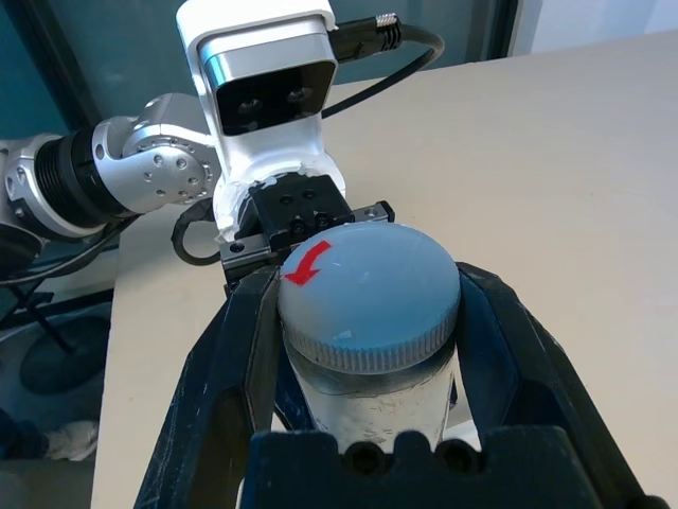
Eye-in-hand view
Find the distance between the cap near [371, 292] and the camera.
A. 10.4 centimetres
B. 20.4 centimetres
A.

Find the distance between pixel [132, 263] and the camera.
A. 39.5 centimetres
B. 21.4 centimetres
A.

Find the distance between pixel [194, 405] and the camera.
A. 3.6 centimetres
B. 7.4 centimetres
B.

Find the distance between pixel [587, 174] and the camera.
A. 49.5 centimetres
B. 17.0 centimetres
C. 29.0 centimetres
A.

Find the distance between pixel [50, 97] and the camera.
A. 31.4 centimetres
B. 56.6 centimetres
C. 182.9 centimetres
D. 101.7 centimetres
D.

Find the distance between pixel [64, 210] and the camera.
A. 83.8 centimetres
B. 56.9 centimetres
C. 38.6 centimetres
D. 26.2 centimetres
D.

